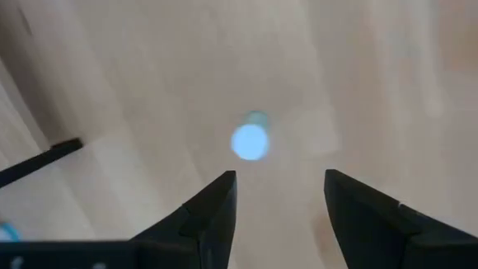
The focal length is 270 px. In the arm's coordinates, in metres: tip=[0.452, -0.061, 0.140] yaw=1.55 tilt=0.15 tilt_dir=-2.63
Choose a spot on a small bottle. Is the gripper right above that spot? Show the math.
Small bottle: at (250, 142)
Going straight down, the gripper lands at: (277, 123)
Error right in the picture ~ -0.019 m
Error up in the picture ~ -0.002 m
Picture right, in the arm's axes = (cos(yaw), sin(yaw)) = (cos(1.55), sin(1.55)) = (0.021, 1.000)
Picture up, in the arm's axes = (-sin(yaw), cos(yaw)) = (-1.000, 0.021)
Move = error right * picture right + error up * picture up = -0.019 * (0.021, 1.000) + (-0.002) * (-1.000, 0.021) = (0.002, -0.019) m
Target = tip + move = (0.452, -0.061) + (0.002, -0.019) = (0.454, -0.080) m
Distance to move = sqrt(0.002**2 + (-0.019)**2) = 0.019 m
Lined up (within 0.02 m)? 0.019 < 0.02, so yes
